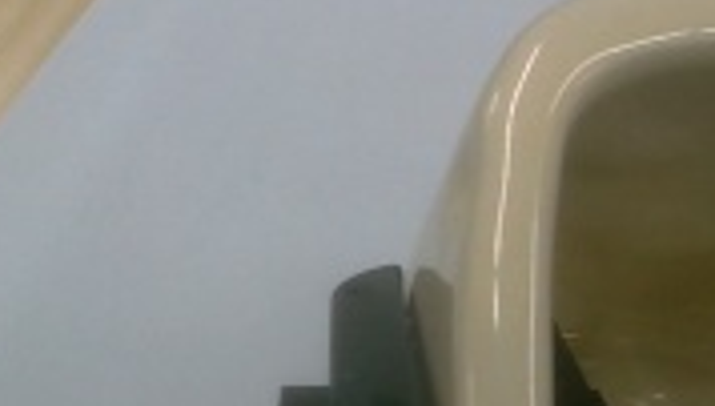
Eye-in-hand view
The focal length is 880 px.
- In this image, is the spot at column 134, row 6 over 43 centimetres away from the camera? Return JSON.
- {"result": false}
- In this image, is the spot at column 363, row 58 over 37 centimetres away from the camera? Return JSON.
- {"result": false}
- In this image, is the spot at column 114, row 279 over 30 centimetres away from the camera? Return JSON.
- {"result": false}
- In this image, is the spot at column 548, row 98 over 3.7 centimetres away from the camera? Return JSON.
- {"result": true}
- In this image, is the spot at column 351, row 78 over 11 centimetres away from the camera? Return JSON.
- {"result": true}
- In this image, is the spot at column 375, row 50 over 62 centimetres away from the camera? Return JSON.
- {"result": false}
